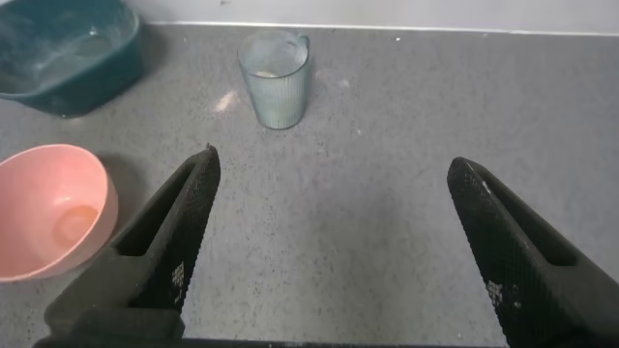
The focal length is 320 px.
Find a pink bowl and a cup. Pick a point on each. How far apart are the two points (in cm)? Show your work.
Pink bowl: pixel (59, 198), depth ≈ 37.5 cm
Cup: pixel (274, 51), depth ≈ 39.1 cm
Difference across the image ≈ 31.6 cm
Depth difference = 39.1 - 37.5 = 1.6 cm
Distance = sqrt(difference across the image^2 + depth difference^2) = sqrt(31.6^2 + 1.6^2) = 31.6 cm
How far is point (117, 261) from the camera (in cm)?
7.2
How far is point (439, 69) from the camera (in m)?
0.500
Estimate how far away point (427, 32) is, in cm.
54.1
